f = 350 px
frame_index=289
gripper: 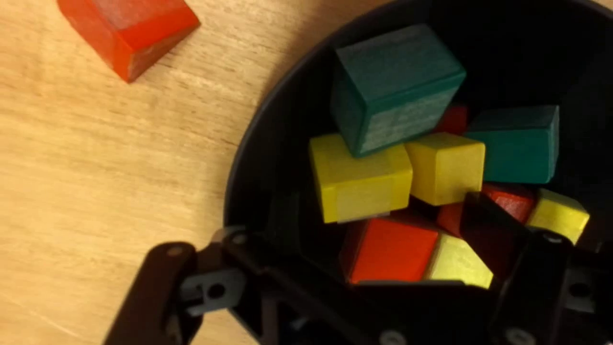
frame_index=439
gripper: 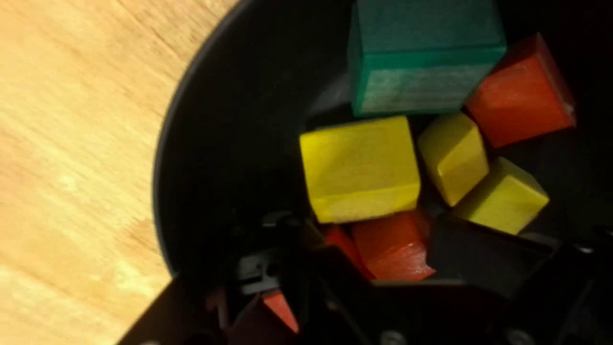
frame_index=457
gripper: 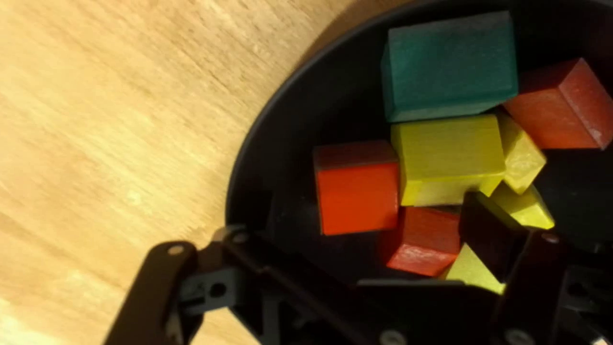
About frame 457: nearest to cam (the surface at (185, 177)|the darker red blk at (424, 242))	darker red blk at (424, 242)
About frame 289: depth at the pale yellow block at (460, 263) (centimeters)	17.5
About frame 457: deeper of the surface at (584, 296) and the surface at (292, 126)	surface at (292, 126)
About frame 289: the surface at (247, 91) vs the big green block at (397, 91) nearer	big green block at (397, 91)
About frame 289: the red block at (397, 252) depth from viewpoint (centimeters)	17.4
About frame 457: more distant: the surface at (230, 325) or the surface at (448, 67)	surface at (230, 325)
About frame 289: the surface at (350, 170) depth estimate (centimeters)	15.2
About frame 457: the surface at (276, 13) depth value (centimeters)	15.7
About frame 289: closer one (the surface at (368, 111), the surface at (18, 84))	surface at (368, 111)
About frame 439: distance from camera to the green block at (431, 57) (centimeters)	10.3
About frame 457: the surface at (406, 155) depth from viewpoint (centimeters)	14.3
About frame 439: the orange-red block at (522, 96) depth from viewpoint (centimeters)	12.6
